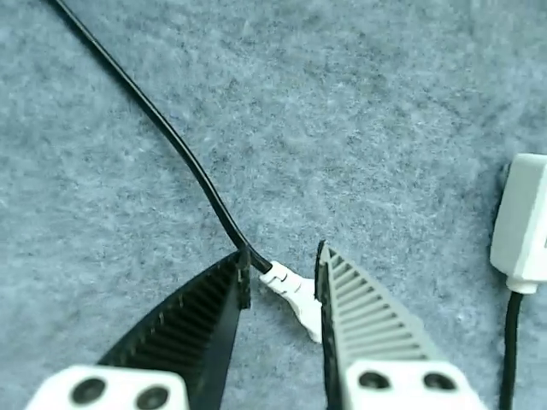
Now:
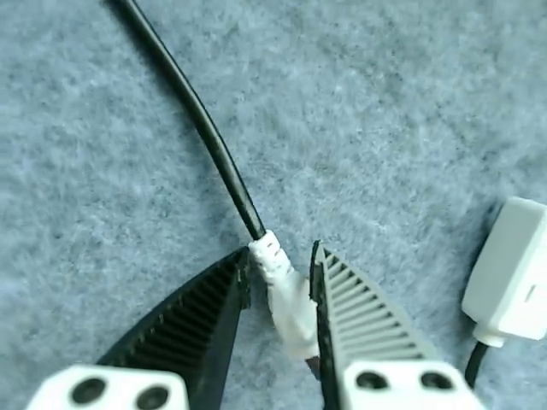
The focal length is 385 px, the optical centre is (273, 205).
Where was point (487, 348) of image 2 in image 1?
[523, 296]
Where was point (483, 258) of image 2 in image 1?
[501, 214]
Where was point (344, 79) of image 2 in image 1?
[334, 93]
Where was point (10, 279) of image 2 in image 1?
[120, 302]
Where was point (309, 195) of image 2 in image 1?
[326, 193]
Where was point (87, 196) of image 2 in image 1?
[158, 232]
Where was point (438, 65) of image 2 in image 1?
[416, 56]
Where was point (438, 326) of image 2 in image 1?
[472, 282]
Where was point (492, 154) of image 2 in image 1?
[491, 118]
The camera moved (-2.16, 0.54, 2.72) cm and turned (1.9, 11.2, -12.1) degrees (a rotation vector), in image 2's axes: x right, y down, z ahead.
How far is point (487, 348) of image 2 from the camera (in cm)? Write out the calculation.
Same point in image 1: (523, 296)
Lens distortion: small
With the camera's turn undone = (523, 296) rotated by (-1.9, -11.2, 12.1) degrees = (406, 339)
Parallax in x = 406 − 487 = -81 px
Pixels from centre = 406 − 273 = 133 px
Depth = (focal length × move right − pixels from centre × move ahead) ÷ parallax = (385 × (-2.16) − 133 × 2.72) ÷ (-81) = (-831.6 − 361.76) ÷ (-81) = -1193.36 ÷ (-81) = 14.7 cm
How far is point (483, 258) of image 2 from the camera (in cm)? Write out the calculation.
Same point in image 1: (501, 214)
Lens distortion: small
With the camera's turn undone = (501, 214) rotated by (-1.9, -11.2, 12.1) degrees = (402, 262)
Parallax in x = 402 − 483 = -81 px
Pixels from centre = 402 − 273 = 129 px
Depth = (focal length × move right − pixels from centre × move ahead) ÷ parallax = (385 × (-2.16) − 129 × 2.72) ÷ (-81) = (-831.6 − 350.88) ÷ (-81) = -1182.48 ÷ (-81) = 14.6 cm
